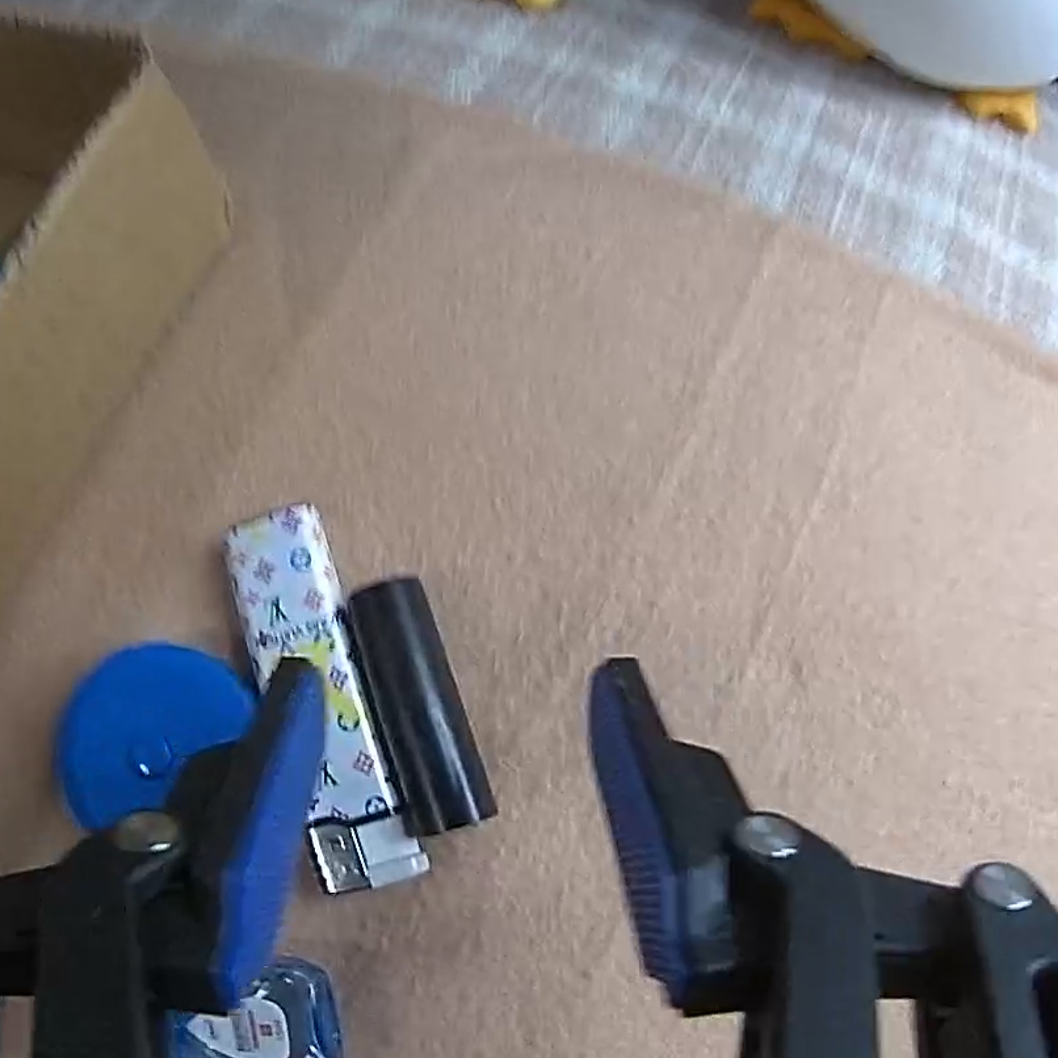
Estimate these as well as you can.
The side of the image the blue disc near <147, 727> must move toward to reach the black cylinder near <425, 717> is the right.
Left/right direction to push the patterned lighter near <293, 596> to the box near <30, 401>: left.
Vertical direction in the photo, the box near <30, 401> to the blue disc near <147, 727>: down.
